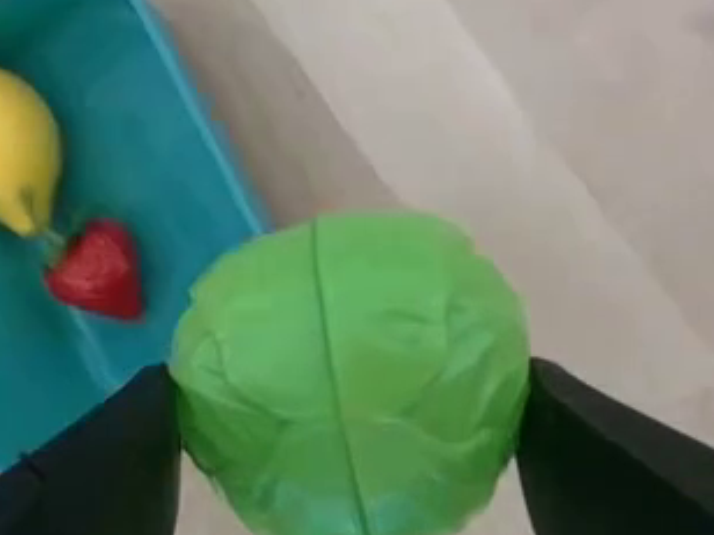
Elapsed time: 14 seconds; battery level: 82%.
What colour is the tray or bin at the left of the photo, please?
The tray or bin is blue.
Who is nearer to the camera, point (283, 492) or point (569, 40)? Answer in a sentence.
Out of point (283, 492) and point (569, 40), closest to the camera is point (283, 492).
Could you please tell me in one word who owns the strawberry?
Unknown
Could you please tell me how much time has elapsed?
The elapsed time is 14 seconds.
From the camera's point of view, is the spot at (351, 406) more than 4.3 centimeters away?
yes
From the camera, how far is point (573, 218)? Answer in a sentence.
In camera coordinates, point (573, 218) has a depth of 22.0 centimeters.
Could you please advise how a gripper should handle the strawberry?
Gently, with a light grip.
